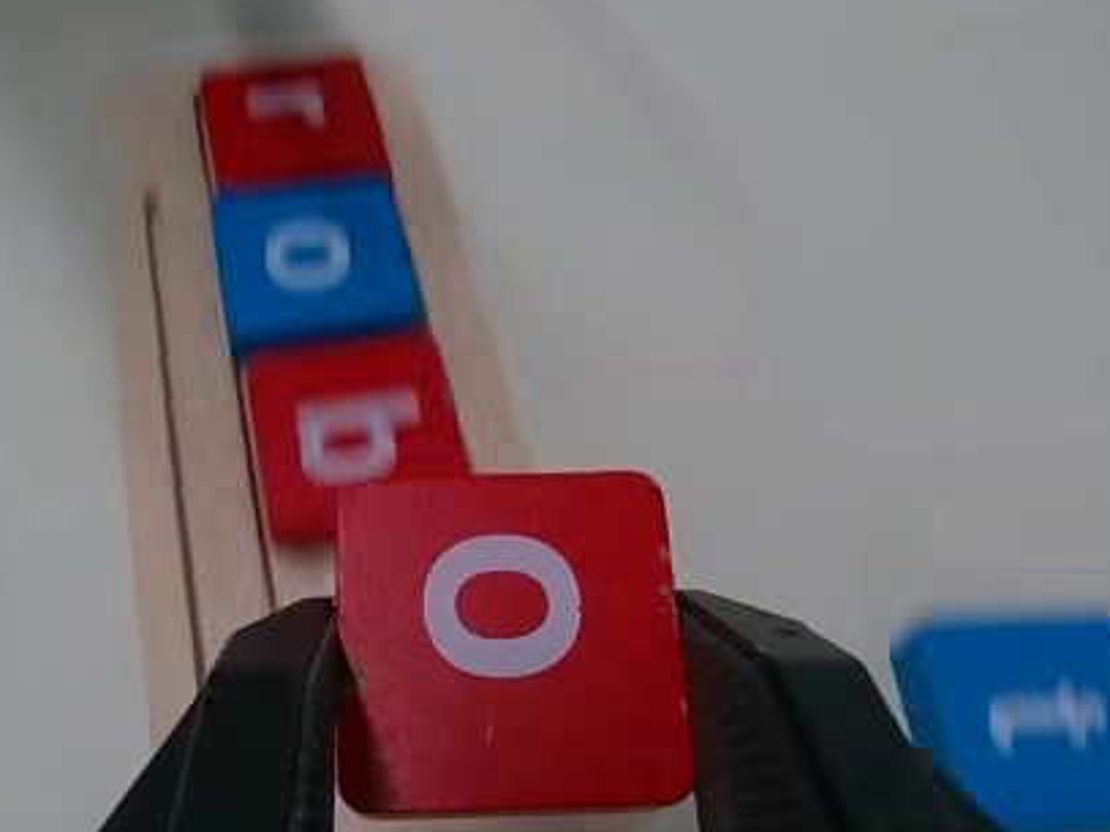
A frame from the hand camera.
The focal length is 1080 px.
**In a depth map from this camera where larger values mean farther, would the red tile seen at [346, 414] have a smaller value than the block seen at [504, 599]?**
no

**To put the blue tile seen at [311, 256] dead centre, is aiming the camera a bit more to the right the correct fix?**
no

**Suppose a calibration error shifted a marker from the blue tile seen at [311, 256] to the block seen at [504, 599]. In which direction is the shift, left or right?**
right

**Ranked by vertical place in the image, with rank 1 nearest the top edge, which of the red tile seen at [346, 414] or the blue tile seen at [311, 256] has the lower-numbered rank?**
the blue tile

